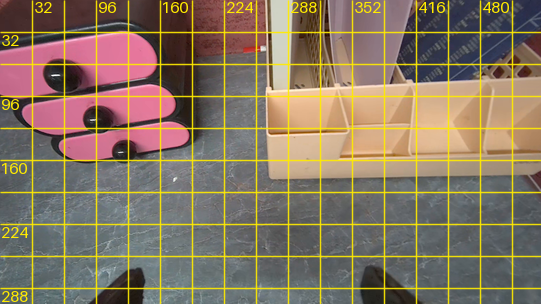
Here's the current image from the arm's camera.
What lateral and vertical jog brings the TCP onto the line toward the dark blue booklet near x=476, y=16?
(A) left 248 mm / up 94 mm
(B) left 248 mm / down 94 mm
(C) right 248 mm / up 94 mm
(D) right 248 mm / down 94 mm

C

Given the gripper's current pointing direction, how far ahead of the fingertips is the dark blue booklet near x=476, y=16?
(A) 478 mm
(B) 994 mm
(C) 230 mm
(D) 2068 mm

C

